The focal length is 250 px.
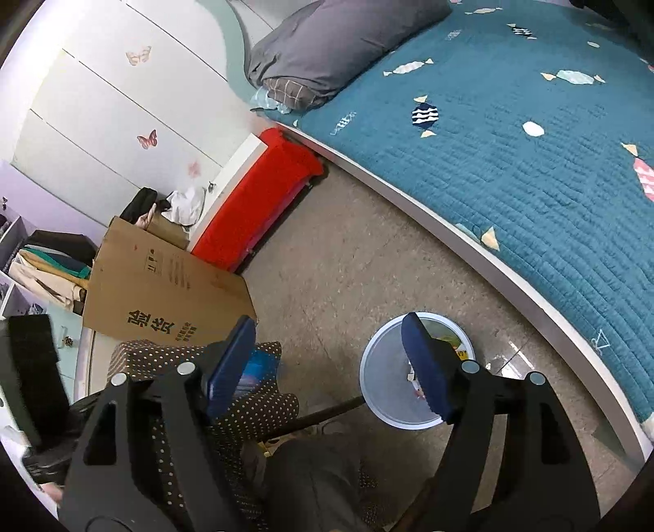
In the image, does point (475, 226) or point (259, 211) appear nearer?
point (475, 226)

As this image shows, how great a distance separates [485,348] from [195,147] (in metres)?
1.621

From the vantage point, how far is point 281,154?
1.130 metres

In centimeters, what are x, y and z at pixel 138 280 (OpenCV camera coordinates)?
(-74.6, 11.2, 78.0)

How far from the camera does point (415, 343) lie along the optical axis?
0.322ft

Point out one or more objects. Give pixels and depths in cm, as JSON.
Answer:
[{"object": "cardboard box", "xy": [164, 303], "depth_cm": 89.1}]

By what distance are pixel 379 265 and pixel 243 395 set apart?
688 millimetres

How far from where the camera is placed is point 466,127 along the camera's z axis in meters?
0.390

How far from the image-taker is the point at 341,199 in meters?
1.182

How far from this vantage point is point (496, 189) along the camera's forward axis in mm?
314

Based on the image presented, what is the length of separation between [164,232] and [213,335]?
0.580m

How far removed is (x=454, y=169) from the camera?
0.377 m

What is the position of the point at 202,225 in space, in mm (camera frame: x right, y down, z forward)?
(-649, -141, 1188)

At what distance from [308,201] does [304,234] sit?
203 millimetres

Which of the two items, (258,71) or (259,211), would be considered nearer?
(258,71)

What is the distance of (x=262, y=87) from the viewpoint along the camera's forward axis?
1.054m

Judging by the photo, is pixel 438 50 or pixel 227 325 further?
pixel 227 325

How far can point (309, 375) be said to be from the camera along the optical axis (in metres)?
0.889
